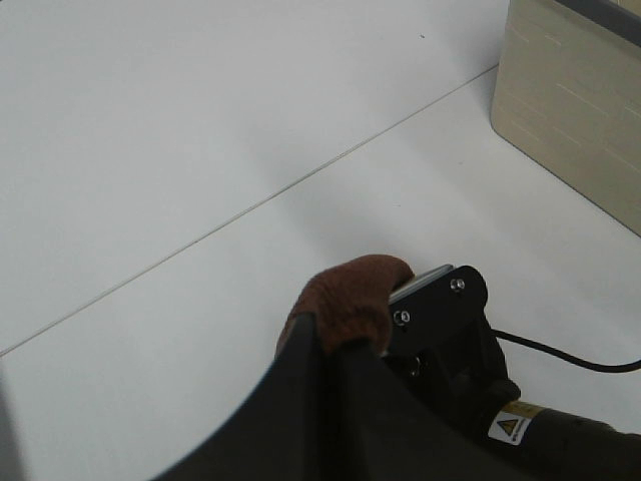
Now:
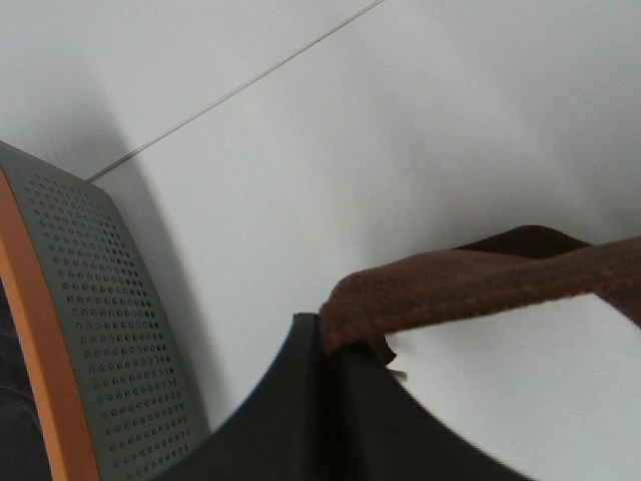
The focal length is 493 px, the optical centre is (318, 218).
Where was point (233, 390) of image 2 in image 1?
out of view
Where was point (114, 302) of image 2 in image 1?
out of view
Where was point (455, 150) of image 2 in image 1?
hidden
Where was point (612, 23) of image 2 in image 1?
[442, 229]
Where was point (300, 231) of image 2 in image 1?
[161, 443]
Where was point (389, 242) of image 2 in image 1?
hidden
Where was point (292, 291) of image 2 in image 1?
out of view
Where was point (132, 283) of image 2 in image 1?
out of view
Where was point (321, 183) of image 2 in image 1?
[186, 386]
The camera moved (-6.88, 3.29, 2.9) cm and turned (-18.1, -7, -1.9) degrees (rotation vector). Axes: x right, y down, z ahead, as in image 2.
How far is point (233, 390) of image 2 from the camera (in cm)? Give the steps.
Match in image 1: out of view, so can't triangulate
Depth ≈ 45.0 cm
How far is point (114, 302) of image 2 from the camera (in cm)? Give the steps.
Match in image 1: out of view, so can't triangulate
Depth ≈ 40.2 cm
